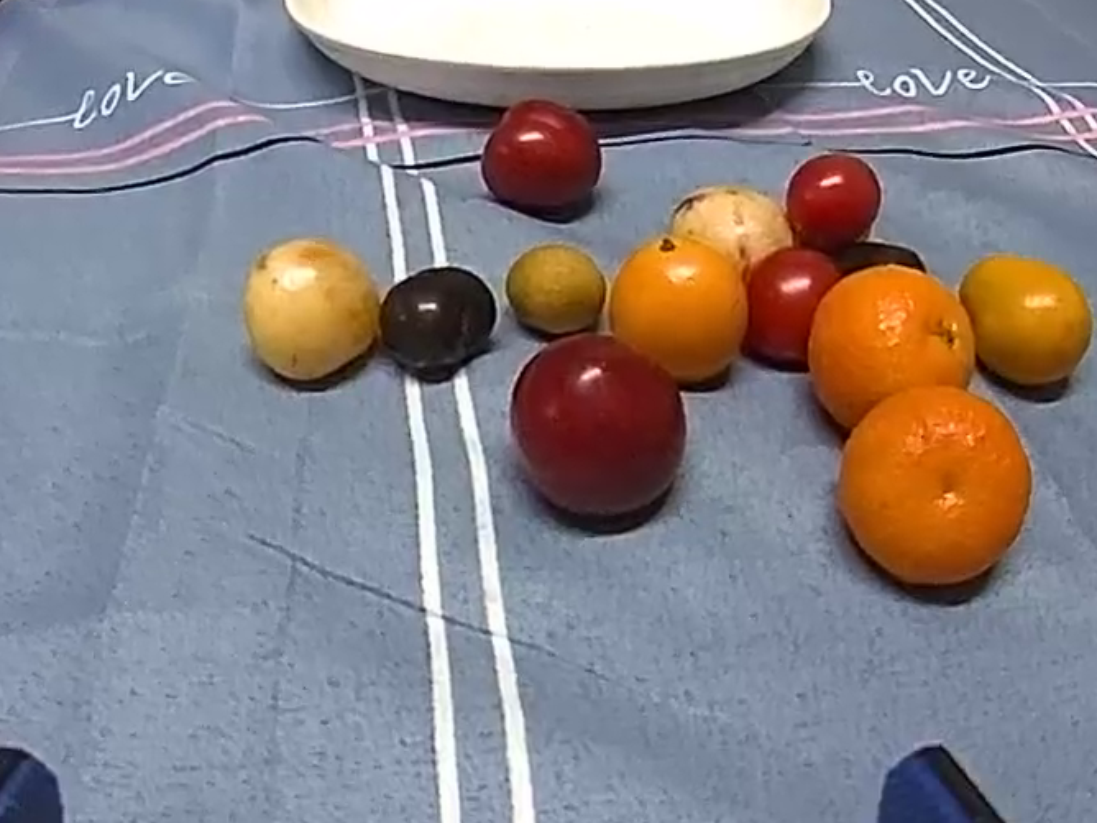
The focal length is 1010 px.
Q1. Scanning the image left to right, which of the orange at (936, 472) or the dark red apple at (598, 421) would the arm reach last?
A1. The orange.

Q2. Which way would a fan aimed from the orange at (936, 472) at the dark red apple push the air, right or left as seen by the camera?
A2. Left.

